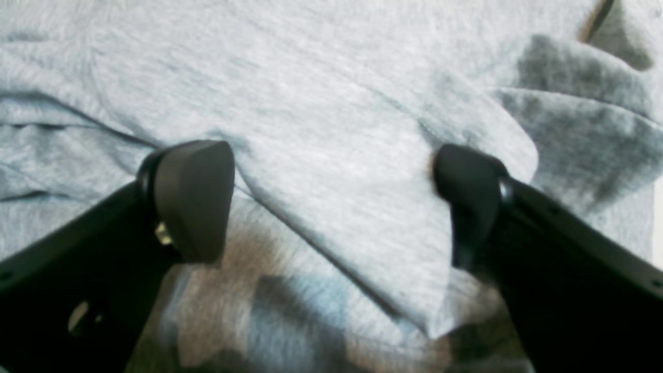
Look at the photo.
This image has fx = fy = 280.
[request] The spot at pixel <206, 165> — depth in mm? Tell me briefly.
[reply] Approximately 71 mm.
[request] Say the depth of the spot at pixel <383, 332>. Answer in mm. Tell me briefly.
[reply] It's roughly 91 mm from the lens.
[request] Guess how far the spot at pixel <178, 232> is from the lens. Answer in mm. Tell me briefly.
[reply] 65 mm, roughly.
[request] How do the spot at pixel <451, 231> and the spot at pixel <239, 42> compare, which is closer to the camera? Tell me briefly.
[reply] The spot at pixel <451, 231> is nearer the lens.
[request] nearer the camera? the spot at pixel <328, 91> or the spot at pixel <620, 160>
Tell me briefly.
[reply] the spot at pixel <620, 160>
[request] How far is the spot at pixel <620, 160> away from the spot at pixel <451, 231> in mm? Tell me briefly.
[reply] About 55 mm.
